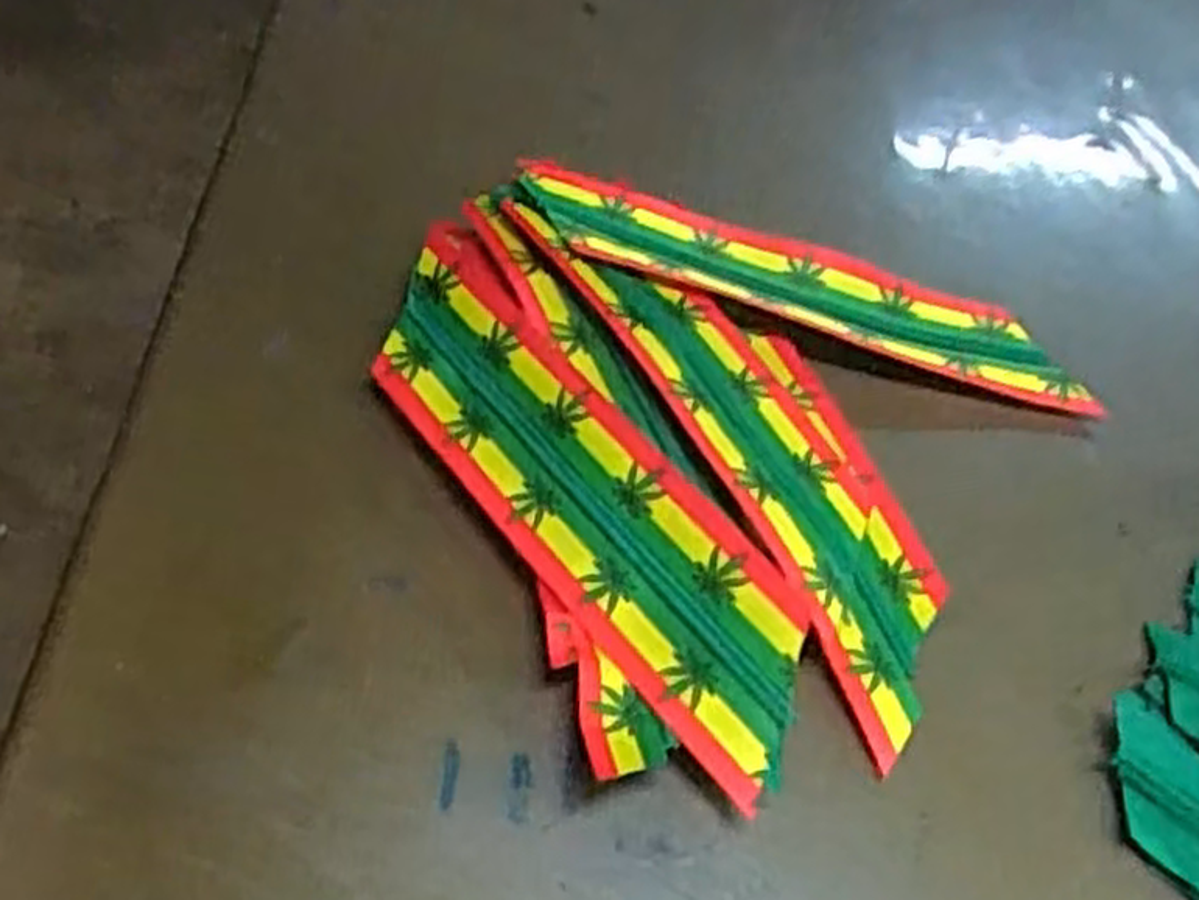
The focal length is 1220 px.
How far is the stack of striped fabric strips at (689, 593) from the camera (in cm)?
36.3
